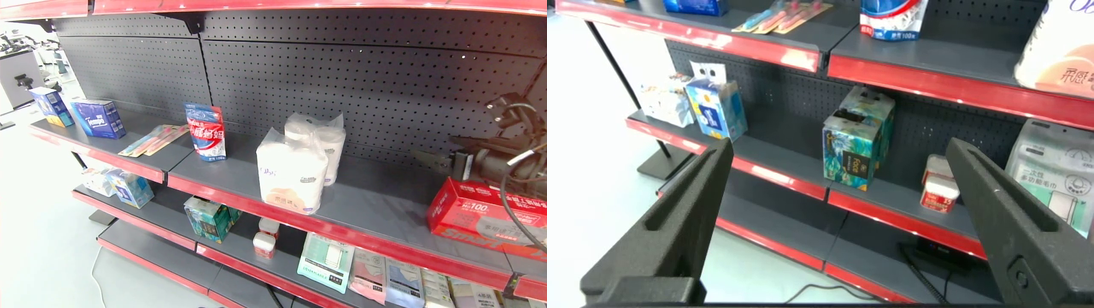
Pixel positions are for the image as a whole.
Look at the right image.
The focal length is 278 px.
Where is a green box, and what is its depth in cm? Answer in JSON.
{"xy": [856, 141], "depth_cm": 67.6}
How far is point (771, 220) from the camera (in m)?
1.155
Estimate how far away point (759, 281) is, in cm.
109.2
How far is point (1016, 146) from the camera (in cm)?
71.6
